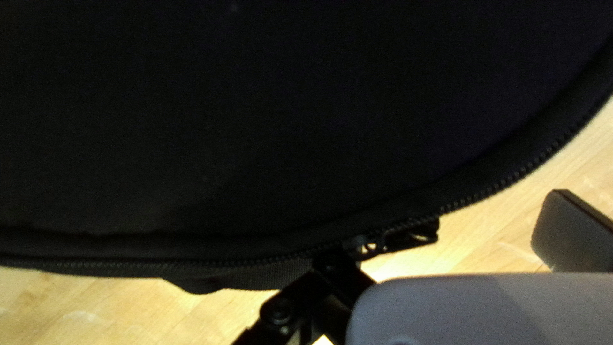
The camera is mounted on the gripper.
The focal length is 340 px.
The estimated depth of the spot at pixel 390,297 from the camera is 2.9 inches.
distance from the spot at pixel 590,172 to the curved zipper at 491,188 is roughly 5.3 inches
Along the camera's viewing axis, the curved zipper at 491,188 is 3.5 inches out.
